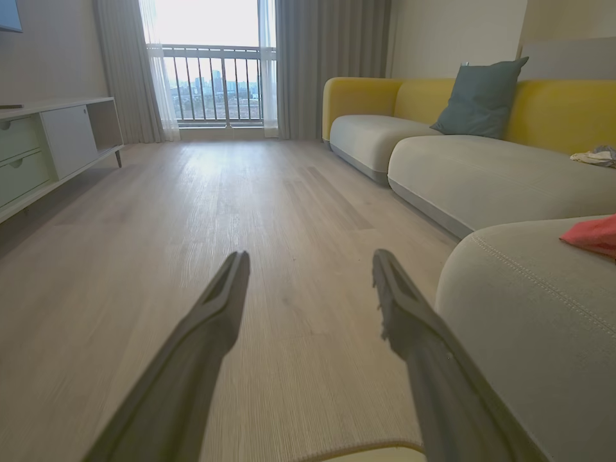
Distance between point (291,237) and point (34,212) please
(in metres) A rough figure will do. 1.3 m.
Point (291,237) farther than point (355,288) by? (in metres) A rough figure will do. 0.3 m.
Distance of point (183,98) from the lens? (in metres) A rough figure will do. 3.3 m.
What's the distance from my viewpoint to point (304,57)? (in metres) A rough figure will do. 3.3 m.
